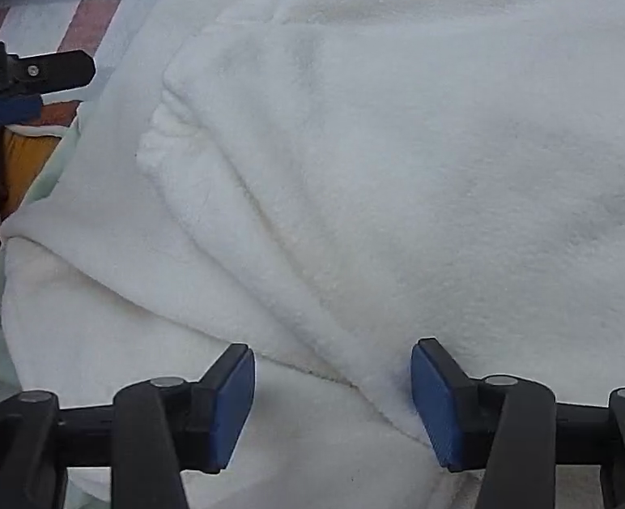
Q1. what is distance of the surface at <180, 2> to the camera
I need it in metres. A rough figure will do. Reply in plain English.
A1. The surface at <180, 2> sits 0.28 metres from the camera.

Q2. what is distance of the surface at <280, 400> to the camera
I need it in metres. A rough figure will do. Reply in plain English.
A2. The surface at <280, 400> sits 0.18 metres from the camera.

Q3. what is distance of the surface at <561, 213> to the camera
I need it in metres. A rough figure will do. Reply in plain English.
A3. The surface at <561, 213> sits 0.15 metres from the camera.

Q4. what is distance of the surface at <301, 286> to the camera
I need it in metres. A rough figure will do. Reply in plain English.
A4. The surface at <301, 286> sits 0.17 metres from the camera.

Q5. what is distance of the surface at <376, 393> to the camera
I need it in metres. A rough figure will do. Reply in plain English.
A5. The surface at <376, 393> sits 0.16 metres from the camera.

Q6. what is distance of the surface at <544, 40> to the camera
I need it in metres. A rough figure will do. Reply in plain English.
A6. The surface at <544, 40> sits 0.17 metres from the camera.

